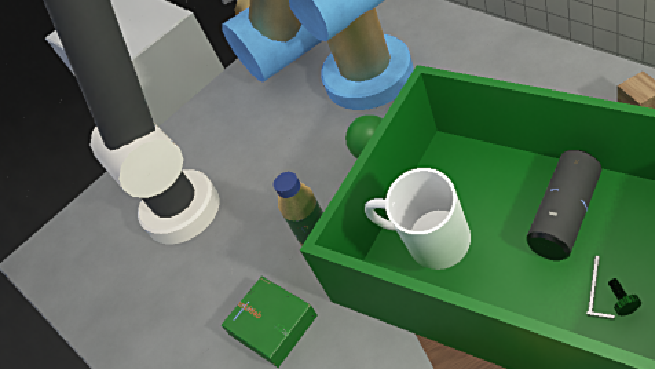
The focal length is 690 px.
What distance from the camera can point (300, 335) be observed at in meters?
0.847

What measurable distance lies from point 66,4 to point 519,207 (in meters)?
0.570

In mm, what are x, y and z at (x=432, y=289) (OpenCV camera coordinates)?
(107, 105, 695)

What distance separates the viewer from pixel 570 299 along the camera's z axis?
30.13 inches

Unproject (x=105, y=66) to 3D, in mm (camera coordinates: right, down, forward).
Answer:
(-248, -134, 806)

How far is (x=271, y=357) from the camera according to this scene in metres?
0.817

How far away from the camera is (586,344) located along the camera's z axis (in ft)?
2.011

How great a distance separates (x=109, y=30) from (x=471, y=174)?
0.477 meters

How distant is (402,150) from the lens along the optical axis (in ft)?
2.952

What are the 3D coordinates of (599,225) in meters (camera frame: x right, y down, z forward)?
(0.328, 0.050, 0.808)

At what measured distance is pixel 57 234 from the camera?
3.561 ft

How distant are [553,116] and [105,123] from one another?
54.3 cm

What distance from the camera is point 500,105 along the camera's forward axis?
0.859 meters

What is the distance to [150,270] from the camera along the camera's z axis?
987 millimetres

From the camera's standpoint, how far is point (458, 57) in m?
1.060
